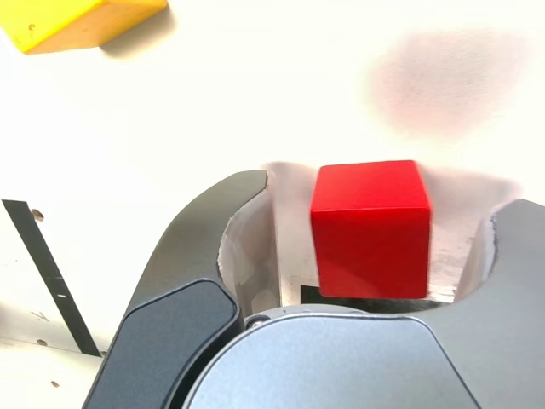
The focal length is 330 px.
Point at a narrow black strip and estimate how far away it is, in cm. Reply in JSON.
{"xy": [20, 213], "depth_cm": 21.3}
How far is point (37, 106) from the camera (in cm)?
16.9
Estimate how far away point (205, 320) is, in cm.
6.6
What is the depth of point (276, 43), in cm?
12.9
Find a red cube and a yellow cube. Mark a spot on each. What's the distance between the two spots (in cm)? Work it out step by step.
Red cube: at (370, 209), depth ~ 11.0 cm
Yellow cube: at (40, 25), depth ~ 10.6 cm
Offset across the image ~ 12.2 cm
Depth offset = 11.0 - 10.6 = 0.4 cm
Total distance = sqrt(offset across the image**2 + depth offset**2) = sqrt(12.2**2 + 0.4**2) = 12.2 cm
